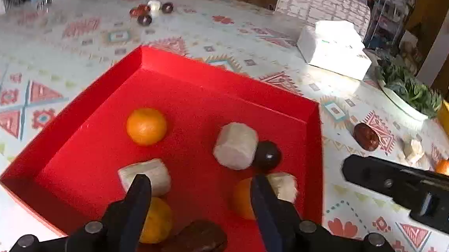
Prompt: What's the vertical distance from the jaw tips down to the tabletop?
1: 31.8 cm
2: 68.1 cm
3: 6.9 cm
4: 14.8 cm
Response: 3

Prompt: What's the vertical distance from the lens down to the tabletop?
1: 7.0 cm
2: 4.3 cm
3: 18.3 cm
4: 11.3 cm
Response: 3

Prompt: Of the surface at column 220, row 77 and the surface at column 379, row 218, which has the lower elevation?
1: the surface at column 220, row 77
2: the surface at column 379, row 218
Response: 2

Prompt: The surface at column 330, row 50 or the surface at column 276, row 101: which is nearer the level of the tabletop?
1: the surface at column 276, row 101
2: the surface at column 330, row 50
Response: 1

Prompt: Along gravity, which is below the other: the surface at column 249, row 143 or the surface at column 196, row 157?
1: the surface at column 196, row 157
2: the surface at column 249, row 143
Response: 1

